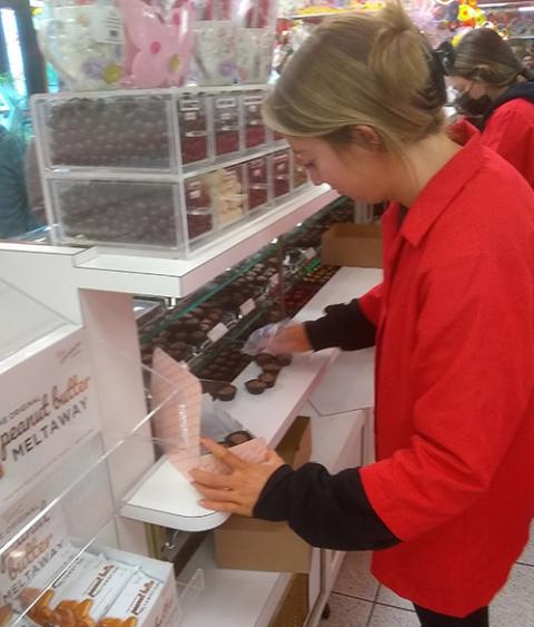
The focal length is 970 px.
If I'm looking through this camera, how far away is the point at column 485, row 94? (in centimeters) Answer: 345.7 centimeters.
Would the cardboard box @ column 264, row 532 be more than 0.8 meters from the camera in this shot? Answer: Yes.
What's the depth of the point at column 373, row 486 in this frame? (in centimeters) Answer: 162.7 centimeters.
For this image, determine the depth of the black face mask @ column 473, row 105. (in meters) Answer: 3.510 meters.
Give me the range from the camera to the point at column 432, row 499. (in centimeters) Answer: 159.6 centimeters.
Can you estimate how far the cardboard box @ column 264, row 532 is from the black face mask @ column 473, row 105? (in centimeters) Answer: 206.2 centimeters.
